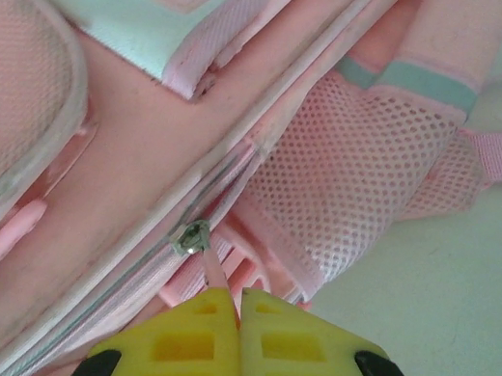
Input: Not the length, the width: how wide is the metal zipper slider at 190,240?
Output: 1.2 centimetres
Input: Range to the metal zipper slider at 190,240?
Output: 11.6 centimetres
